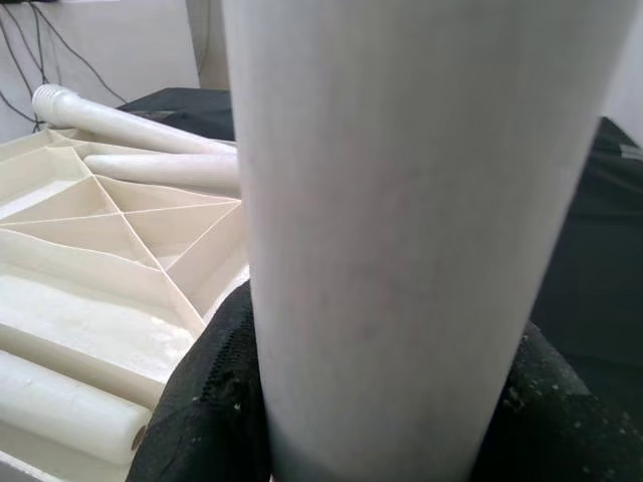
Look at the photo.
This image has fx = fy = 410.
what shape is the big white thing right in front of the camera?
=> a slightly tapered cylinder
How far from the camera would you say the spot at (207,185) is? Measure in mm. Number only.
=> 343
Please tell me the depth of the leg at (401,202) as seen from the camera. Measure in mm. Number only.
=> 47
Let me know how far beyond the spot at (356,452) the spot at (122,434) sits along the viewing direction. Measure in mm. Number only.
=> 100
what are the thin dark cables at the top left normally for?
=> carrying power or signals
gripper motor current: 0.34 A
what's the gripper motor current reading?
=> 0.34 A
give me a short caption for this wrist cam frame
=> A white tube stands up close to the camera, with a ribbed off-white plastic panel and more white tubes behind it.
